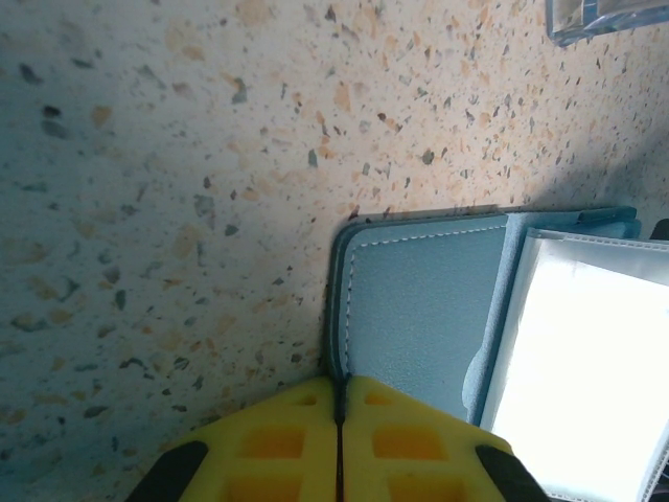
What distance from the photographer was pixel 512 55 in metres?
0.097

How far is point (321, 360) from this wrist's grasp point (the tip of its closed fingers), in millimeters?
11

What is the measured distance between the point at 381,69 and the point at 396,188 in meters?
0.024

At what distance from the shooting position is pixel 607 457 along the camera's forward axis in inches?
5.21

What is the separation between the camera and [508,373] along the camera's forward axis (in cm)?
13.0

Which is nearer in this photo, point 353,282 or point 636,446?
point 353,282

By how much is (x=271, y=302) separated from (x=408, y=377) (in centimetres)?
4.8

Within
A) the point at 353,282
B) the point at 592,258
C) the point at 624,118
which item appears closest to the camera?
the point at 353,282

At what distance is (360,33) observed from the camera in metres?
0.070

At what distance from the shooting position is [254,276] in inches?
2.84

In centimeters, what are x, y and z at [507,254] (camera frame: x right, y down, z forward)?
(5.1, 0.1, 11.9)

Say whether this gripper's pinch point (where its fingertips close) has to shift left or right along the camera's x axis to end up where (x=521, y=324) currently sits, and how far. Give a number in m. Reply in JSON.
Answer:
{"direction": "right", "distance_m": 0.057}

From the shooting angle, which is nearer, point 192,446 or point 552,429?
point 192,446

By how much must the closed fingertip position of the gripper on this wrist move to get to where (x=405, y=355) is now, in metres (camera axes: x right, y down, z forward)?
(0.016, -0.008, 0.008)

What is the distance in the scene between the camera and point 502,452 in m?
0.060

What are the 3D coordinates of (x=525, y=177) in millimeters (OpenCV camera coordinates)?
(56, -21, 118)

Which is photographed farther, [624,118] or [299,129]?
[624,118]

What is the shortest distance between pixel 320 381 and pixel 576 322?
0.084 m

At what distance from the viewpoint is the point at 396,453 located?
0.069 m

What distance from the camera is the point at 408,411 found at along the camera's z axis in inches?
2.86

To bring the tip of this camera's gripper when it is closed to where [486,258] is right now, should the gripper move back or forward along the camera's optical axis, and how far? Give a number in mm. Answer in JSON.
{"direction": "forward", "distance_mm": 19}

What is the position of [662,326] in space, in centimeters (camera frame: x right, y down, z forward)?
(9.3, 2.2, 11.5)

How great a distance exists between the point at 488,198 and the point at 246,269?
0.235ft

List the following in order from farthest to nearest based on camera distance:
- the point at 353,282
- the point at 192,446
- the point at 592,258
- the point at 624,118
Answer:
the point at 624,118 > the point at 592,258 > the point at 353,282 > the point at 192,446

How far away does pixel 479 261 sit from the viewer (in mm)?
111

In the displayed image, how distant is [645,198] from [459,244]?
0.150 meters

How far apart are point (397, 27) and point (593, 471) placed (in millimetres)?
150
